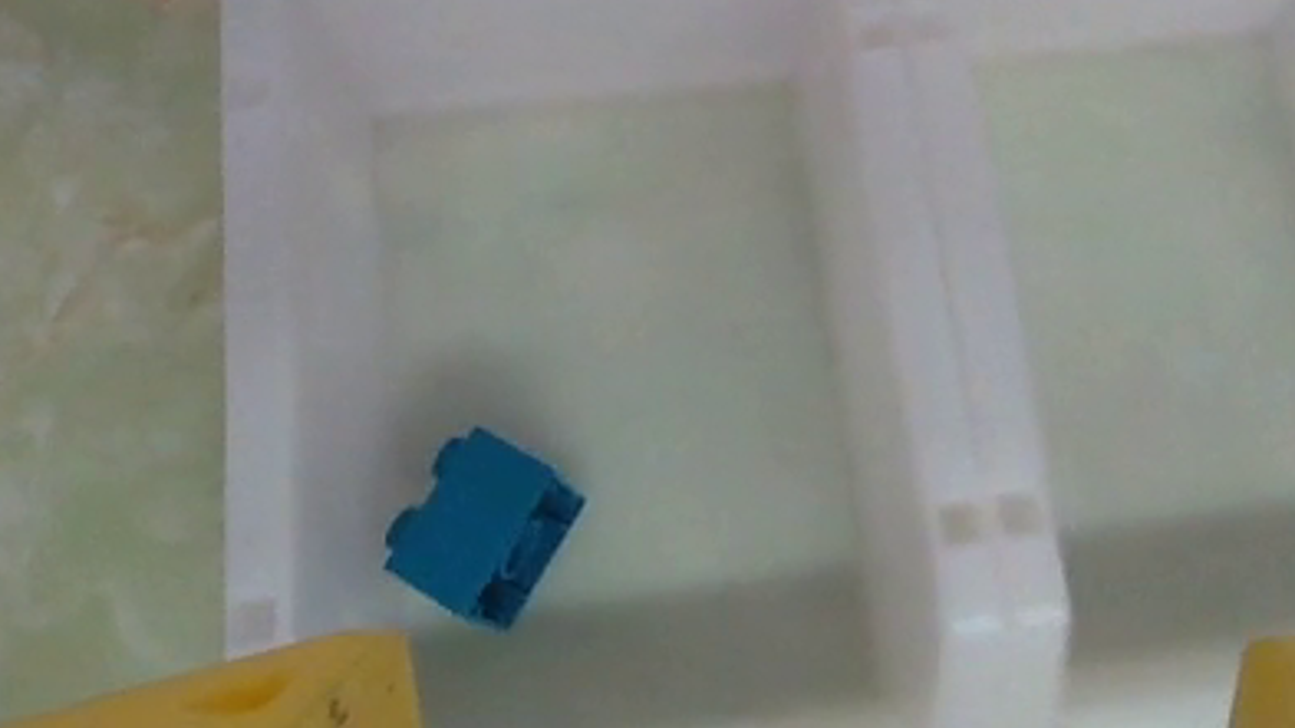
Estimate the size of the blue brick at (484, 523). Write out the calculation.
Actual size ≈ 3.2 cm
Edges: (435, 600), (530, 453)
Size in the image = √((530 - 435)² + (600 - 453)²) = 175 px
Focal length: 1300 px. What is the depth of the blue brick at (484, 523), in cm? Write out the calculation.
Distance = focal length · actual size / size in the image = 1300 · 3.2 / 175 = 23.8 cm
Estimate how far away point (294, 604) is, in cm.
20.1
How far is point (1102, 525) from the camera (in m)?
0.29
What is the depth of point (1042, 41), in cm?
31.1
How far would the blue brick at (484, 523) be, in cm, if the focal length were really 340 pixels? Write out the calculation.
Distance = focal length · actual size / size in the image = 340 · 3.2 / 175 = 6.2 cm
